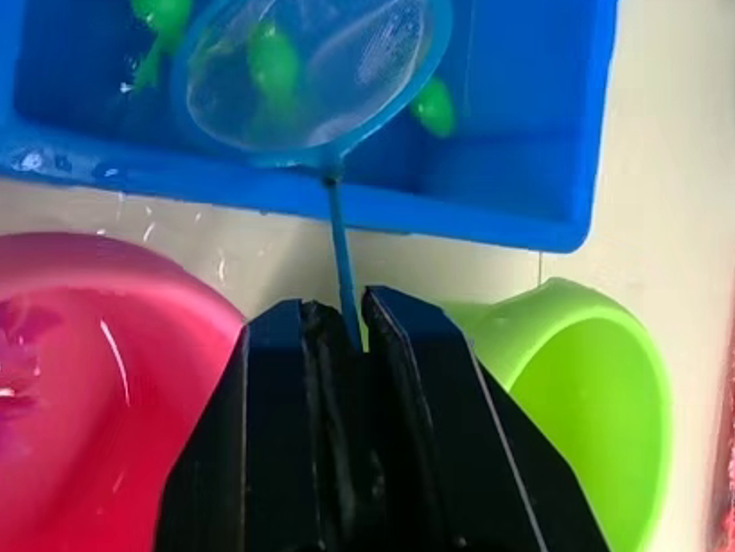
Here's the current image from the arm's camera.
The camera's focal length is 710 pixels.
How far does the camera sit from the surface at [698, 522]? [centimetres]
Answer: 46.1cm
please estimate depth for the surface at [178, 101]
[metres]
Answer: 0.175m
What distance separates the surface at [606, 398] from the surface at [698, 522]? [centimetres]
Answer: 24.3cm
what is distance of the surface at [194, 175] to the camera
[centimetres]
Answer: 17.0cm
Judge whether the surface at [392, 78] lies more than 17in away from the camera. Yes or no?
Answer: No
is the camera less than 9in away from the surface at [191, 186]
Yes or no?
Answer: Yes
